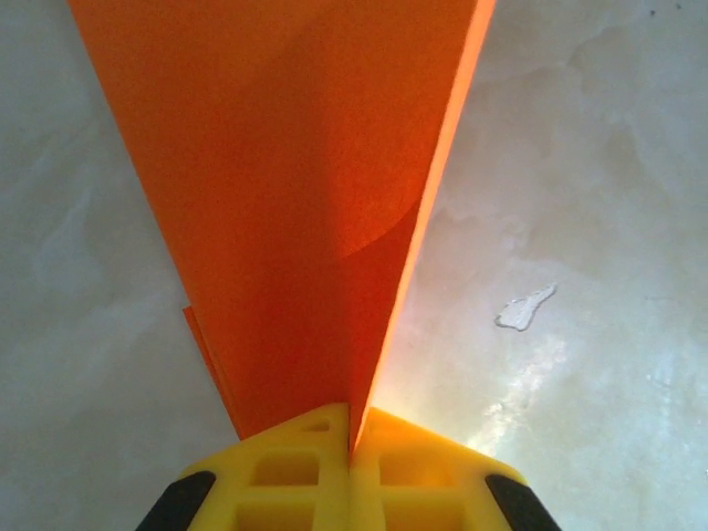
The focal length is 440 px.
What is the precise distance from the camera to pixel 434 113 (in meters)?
0.101

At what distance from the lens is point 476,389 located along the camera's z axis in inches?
3.97

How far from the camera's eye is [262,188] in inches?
3.62

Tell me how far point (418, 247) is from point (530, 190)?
0.032 m

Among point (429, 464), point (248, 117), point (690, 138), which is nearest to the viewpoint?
point (429, 464)

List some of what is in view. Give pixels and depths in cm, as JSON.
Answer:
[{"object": "small pale fleck", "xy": [526, 310], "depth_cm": 10.4}]

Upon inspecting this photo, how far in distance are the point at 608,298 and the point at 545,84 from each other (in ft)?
0.184

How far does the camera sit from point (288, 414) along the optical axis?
3.59 inches

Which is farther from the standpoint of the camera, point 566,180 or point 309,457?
point 566,180

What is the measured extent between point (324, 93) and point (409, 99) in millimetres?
19

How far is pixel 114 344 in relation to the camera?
9.3cm

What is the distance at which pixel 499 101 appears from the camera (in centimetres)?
10.8

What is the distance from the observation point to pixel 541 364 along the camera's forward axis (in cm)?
10.3

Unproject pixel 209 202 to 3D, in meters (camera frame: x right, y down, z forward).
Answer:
(-0.029, -0.014, 0.091)

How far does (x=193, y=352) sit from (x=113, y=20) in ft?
0.244

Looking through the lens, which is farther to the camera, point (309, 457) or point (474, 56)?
point (474, 56)

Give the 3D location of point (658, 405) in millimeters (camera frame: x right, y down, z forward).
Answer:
(77, 33, 106)

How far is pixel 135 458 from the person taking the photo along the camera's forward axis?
0.300 feet
